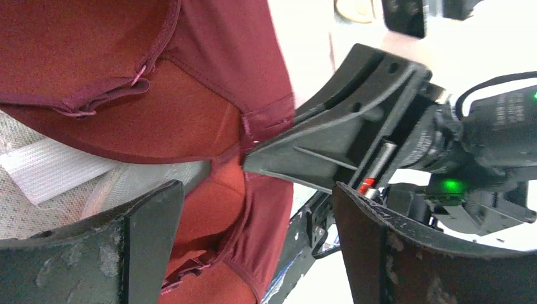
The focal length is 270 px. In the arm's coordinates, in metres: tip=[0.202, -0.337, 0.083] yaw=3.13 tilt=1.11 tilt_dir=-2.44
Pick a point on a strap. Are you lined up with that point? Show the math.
Strap: pixel (77, 106)
Spot straight below the gripper: (198, 170)
Offset right in the picture ≈ -0.065 m
Offset up in the picture ≈ 0.044 m
Picture right, in the arm's axes = (cos(yaw), sin(yaw)) = (cos(3.13), sin(3.13)) = (-1.000, 0.012)
Picture up, in the arm's axes = (-sin(yaw), cos(yaw)) = (-0.012, -1.000)
Move = offset right × picture right + offset up × picture up = -0.065 × (-1.000, 0.012) + 0.044 × (-0.012, -1.000) = (0.064, -0.045) m
Target = tip + move = (0.202, -0.337) + (0.064, -0.045) = (0.266, -0.382) m
Distance to move = √(0.064² + (-0.045)²) = 0.078 m
Lined up (within 0.02 m)? 0.078 ≥ 0.02, so no
